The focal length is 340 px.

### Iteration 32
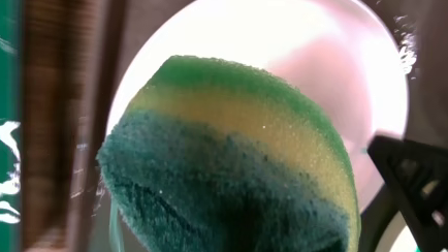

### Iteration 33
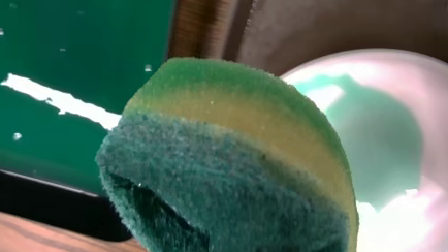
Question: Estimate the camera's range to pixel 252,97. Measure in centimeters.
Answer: 6.7cm

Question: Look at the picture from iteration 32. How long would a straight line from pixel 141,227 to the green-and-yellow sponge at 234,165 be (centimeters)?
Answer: 3.1cm

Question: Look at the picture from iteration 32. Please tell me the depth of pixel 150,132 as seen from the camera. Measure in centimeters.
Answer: 7.1cm

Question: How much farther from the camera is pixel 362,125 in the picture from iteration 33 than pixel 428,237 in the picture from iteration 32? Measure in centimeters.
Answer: 3.4cm

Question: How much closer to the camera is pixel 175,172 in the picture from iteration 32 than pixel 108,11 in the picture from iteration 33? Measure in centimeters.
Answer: 14.5cm

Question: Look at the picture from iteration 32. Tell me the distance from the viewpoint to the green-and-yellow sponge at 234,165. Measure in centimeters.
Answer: 6.8cm

